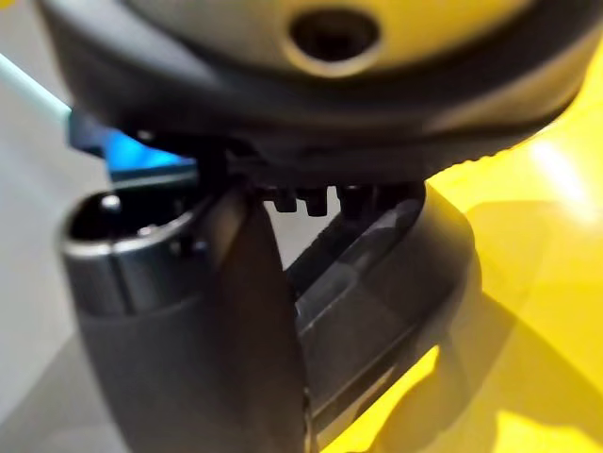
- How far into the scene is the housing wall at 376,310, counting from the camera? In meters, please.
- Roughly 0.098 m.
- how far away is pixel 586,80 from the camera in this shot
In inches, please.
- Roughly 5.7 in from the viewpoint.
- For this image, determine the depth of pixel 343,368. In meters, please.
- That's 0.100 m.
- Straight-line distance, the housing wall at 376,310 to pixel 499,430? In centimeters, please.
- It's about 5.2 cm.
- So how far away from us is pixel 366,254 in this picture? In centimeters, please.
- Close to 9.6 cm.
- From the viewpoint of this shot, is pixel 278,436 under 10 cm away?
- yep
